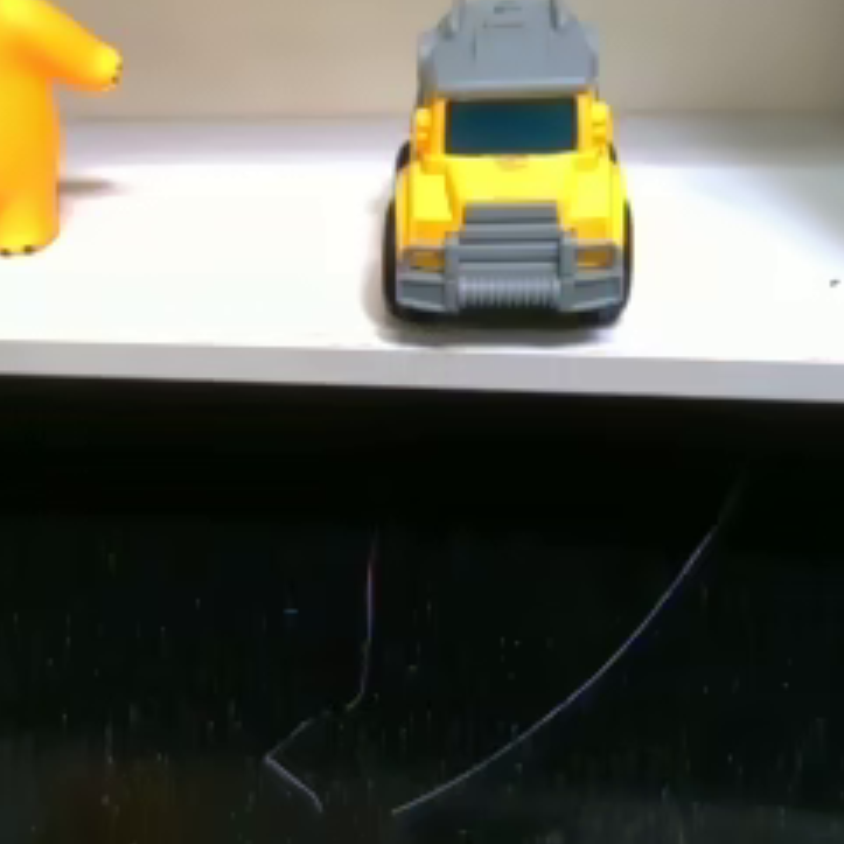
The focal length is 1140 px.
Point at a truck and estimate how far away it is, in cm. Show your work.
Position in the image: (509, 166)
Edge pixels: (400, 152), (617, 161)
Apparent size = √((617 - 400)² + (161 - 152)²) = 217 px
True size ≈ 5.3 cm
Depth = focal length × true size / apparent size = 1140 × 5.3 / 217 = 27.8 cm
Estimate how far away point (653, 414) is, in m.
0.427
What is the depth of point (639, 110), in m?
0.441
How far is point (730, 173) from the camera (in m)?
0.384
